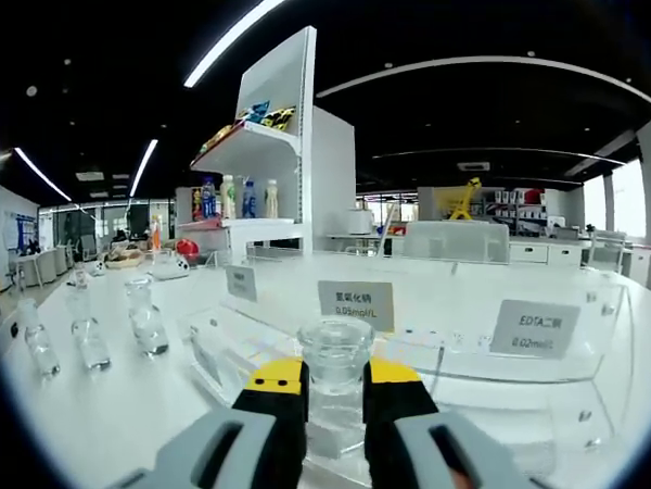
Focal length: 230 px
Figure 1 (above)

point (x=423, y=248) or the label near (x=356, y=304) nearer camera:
The label near (x=356, y=304).
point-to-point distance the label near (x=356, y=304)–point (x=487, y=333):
76 mm.
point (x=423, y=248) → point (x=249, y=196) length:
876 mm.
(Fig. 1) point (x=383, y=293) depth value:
122 mm.
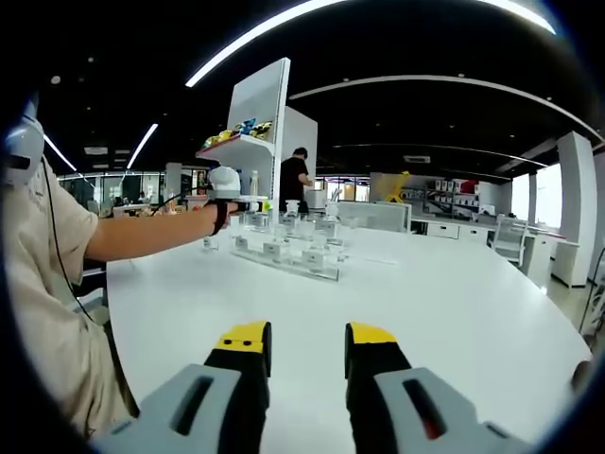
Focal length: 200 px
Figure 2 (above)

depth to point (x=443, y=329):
209 mm.
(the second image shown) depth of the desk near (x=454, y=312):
246 mm.
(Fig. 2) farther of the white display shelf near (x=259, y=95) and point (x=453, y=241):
The white display shelf near (x=259, y=95).
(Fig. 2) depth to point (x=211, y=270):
402 mm.
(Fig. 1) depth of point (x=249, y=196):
1120 mm.
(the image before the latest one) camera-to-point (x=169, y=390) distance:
147 mm.
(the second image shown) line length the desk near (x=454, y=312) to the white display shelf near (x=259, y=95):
1778 mm.
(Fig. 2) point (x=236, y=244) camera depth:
531 mm.
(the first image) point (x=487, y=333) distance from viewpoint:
88 mm.
